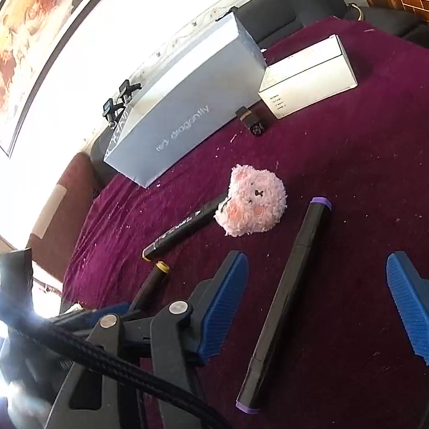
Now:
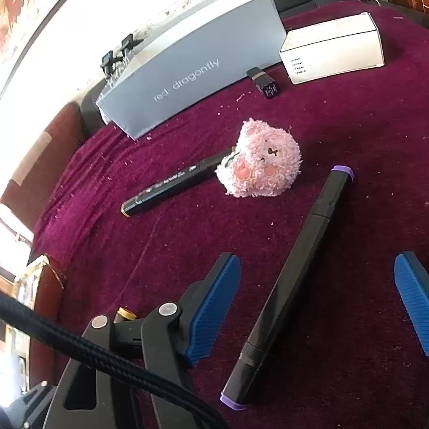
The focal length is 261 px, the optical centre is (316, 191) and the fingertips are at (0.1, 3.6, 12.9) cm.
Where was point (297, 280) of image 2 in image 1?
[288, 300]
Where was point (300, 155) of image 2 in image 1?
[285, 191]
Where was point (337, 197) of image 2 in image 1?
[316, 226]
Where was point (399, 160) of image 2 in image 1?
[372, 182]
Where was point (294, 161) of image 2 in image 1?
[279, 198]
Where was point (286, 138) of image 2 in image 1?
[269, 178]
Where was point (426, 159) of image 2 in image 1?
[397, 177]
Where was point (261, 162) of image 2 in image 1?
[249, 205]
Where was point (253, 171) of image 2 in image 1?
[244, 213]
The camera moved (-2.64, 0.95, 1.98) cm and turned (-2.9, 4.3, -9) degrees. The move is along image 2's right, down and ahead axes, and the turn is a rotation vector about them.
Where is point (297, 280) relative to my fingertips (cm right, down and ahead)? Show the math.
Same point in image 1: (288, 300)
Lens distortion: small
Without the rotation = (288, 300) rotated by (2.9, -4.3, 9) degrees = (253, 279)
Disparity in x = 253 - 297 = -44 px
Pixels from centre = 253 - 316 = -63 px
Depth = (focal length · move right - pixels from centre · move ahead) / disparity = (261 · (-2.64) - (-63) · 1.98) / (-44) = (-689.04 - (-124.74)) / (-44) = -564.3 / (-44) = 12.8 cm
Right of the camera ≈ -1.0 cm
Down from the camera ≈ 4.6 cm
From the fingertips = (right, down, depth) - fingertips = (-1.0, 4.6, 12.8) - (0.1, 3.6, 12.9) = (-1.1, 1.0, -0.1) cm
Would closing now pinch that exact spot? yes
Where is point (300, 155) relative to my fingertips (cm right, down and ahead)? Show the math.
Same point in image 1: (285, 191)
Lens distortion: small
Without the rotation = (285, 191) rotated by (2.9, -4.3, 9) degrees = (266, 171)
Disparity in x = 266 - 300 = -34 px
Pixels from centre = 266 - 316 = -50 px
Depth = (focal length · move right - pixels from centre · move ahead) / disparity = (261 · (-2.64) - (-50) · 1.98) / (-34) = (-689.04 - (-99)) / (-34) = -590.04 / (-34) = 17.4 cm
Right of the camera = (x - centre x) · depth / focal length = (300 - 316) · 17.4 / 261 = -1.1 cm
Down from the camera = (y - centre y) · depth / focal length = (155 - 191) · 17.4 / 261 = -2.4 cm
From the fingertips = (right, down, depth) - fingertips = (-1.1, -2.4, 17.4) - (0.1, 3.6, 12.9) = (-1.2, -6.0, 4.5) cm
Would closing now pinch that exact spot? no
